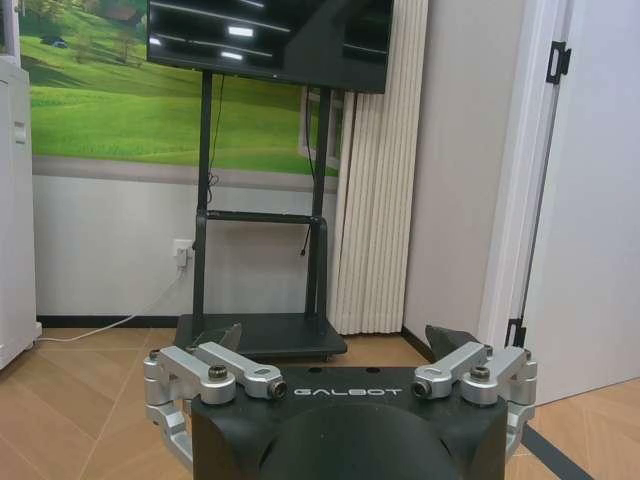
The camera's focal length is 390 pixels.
From where the picture was taken, the spot at (524, 238) is about 1.3 m away.
The direct distance between the spot at (520, 25) and the spot at (524, 238) works out to 0.7 m.
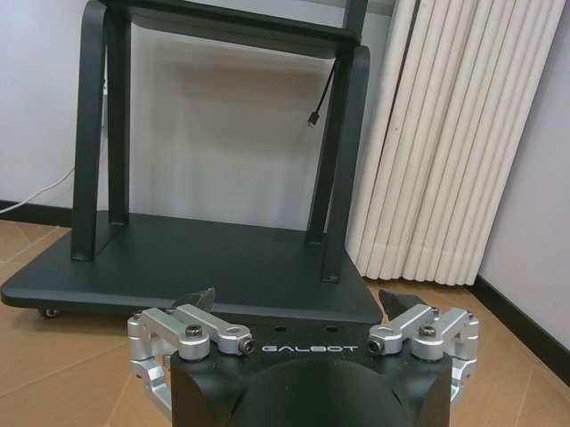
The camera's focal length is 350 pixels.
From where the picture was taken, the spot at (270, 192) is about 1.0 m away.
The direct distance between the spot at (215, 260) and the spot at (458, 266) works out to 0.7 m.
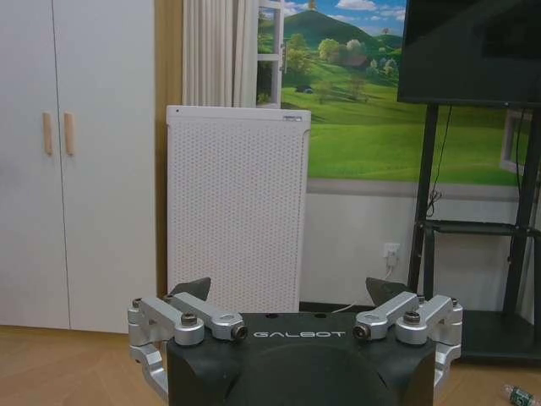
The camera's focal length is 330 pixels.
From where the picture was taken, the spot at (367, 140) is about 1.8 m away.
The direct distance between the spot at (262, 230) and the spot at (117, 90) works out to 0.8 m.
